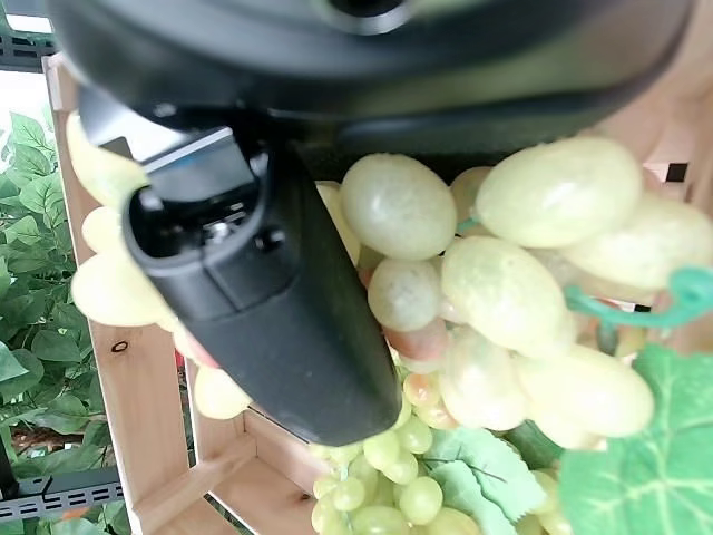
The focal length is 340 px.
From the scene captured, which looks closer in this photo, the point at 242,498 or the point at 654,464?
the point at 654,464

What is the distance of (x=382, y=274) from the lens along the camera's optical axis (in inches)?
3.27

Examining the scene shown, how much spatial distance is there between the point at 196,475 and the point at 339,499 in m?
0.183

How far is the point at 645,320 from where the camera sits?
0.083m

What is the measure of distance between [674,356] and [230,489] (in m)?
0.336

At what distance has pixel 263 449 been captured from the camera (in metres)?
0.329

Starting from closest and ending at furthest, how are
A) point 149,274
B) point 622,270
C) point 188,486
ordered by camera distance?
1. point 149,274
2. point 622,270
3. point 188,486

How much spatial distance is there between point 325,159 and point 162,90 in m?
0.033

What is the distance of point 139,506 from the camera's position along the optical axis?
247 millimetres

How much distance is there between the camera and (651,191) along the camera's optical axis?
7.2 centimetres

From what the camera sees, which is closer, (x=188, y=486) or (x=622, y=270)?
(x=622, y=270)

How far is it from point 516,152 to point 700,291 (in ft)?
0.156

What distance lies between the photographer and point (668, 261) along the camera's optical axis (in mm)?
70

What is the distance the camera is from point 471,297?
79mm

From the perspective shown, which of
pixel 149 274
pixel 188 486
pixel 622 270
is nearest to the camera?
pixel 149 274

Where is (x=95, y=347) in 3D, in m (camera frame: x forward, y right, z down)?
(0.204, -0.156, 0.042)

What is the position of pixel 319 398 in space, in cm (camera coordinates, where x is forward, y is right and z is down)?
(7.7, -0.8, 2.8)

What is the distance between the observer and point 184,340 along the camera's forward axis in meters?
0.084

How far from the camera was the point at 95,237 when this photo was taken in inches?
3.58

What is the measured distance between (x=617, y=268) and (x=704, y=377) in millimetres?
35

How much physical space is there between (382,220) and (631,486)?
3.74 inches

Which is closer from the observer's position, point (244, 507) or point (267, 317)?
point (267, 317)

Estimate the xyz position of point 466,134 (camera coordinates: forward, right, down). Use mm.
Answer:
(62, 21, -26)
